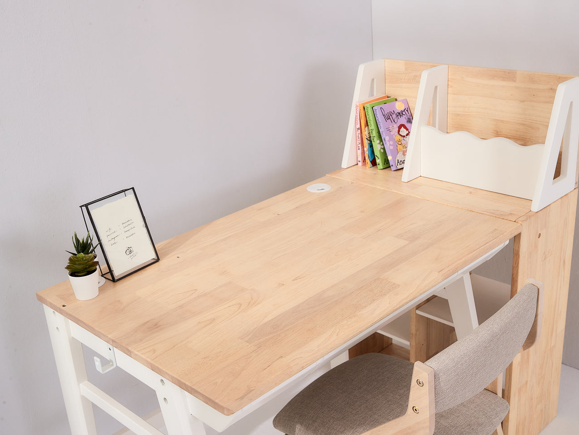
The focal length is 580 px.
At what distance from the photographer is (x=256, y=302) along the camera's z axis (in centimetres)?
126

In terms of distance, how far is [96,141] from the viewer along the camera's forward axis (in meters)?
1.79

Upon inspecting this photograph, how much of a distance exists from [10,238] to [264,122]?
3.31 feet

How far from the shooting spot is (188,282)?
4.44 feet

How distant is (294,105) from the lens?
2.36 metres

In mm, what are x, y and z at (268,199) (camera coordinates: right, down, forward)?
(-64, -55, 1830)

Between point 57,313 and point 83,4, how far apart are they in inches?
35.2

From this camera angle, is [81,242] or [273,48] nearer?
[81,242]

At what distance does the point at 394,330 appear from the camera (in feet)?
6.75

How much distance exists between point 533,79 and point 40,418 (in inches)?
72.4

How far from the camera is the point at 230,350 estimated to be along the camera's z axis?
110cm

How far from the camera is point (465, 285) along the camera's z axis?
1.61 meters

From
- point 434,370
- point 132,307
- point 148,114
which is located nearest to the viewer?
point 434,370

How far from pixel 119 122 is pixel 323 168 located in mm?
1019

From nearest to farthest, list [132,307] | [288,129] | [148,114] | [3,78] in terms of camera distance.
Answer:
[132,307] → [3,78] → [148,114] → [288,129]

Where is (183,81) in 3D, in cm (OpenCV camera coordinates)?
(-35, -46, 196)

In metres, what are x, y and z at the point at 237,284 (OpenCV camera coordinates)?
(-0.12, 0.15, 1.33)

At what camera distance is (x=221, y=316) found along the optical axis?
1214 millimetres

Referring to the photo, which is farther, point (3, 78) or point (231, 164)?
point (231, 164)

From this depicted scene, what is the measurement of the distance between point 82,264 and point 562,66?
1.69 metres

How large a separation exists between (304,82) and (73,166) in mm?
1016

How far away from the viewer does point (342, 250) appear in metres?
1.46

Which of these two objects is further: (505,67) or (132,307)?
(505,67)
